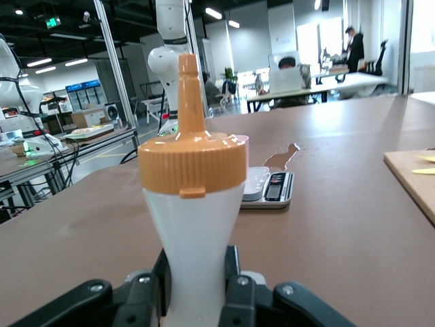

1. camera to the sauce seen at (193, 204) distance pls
10.7 cm
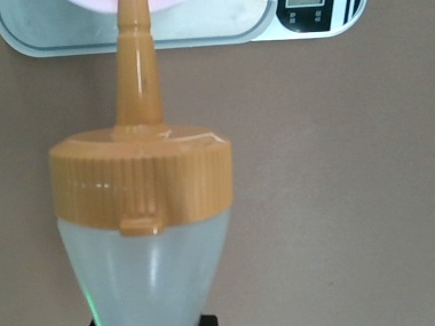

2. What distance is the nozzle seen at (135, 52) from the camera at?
11.3 cm
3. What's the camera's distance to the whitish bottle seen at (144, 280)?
10.5 cm
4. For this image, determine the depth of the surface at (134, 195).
10.0 cm
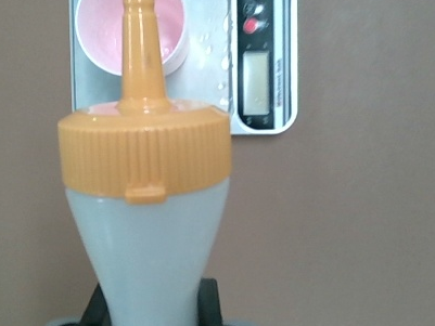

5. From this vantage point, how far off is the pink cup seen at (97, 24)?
28.1 cm
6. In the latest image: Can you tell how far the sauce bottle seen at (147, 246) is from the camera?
11.2 cm
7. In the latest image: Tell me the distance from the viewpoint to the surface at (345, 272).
40.3 cm
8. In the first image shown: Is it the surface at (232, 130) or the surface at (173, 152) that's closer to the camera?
the surface at (173, 152)
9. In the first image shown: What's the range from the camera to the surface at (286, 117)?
135.8 cm
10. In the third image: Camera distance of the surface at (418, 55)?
38.2 cm
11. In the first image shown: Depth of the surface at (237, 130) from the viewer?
124.1 cm
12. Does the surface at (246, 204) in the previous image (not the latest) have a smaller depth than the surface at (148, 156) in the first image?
nope
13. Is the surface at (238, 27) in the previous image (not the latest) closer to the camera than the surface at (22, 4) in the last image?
yep
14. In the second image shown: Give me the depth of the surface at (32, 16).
22.5 cm
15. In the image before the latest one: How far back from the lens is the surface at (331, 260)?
38.8 cm
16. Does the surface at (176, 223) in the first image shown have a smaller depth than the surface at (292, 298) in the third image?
yep
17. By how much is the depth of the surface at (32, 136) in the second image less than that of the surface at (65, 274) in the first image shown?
10.6 cm
